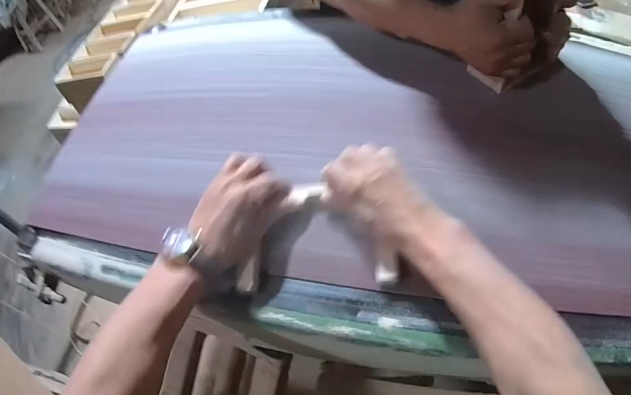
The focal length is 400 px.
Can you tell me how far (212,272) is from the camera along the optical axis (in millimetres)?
368

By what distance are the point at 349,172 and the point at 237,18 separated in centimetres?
49.7

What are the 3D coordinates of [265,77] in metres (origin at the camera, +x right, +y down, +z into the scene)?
(-0.073, -0.168, 0.543)

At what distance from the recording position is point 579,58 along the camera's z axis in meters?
0.50

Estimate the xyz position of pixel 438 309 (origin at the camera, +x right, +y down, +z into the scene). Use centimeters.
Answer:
(11.5, 10.6, 35.7)

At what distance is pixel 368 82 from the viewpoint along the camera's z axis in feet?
1.67

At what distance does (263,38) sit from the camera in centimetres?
62.2

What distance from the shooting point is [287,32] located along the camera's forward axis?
62.3 centimetres

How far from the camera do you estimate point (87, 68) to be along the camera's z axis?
3.919 ft

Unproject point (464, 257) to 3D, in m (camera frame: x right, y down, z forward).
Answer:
(0.118, 0.047, 0.299)

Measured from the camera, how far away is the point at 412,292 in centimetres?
36.7

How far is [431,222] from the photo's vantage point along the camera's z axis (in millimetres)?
334

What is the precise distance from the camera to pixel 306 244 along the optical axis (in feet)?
1.38

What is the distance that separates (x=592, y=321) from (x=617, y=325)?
3.1 centimetres
